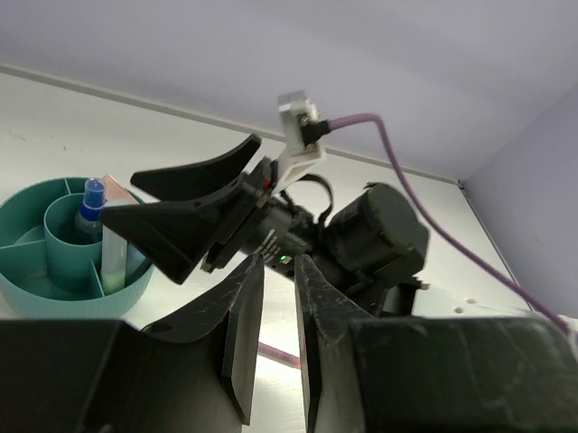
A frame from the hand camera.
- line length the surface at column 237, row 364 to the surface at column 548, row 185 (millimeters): 976
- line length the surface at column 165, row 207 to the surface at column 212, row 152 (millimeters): 397
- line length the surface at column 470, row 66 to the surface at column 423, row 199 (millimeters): 301
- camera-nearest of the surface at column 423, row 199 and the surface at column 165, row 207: surface at column 165, row 207
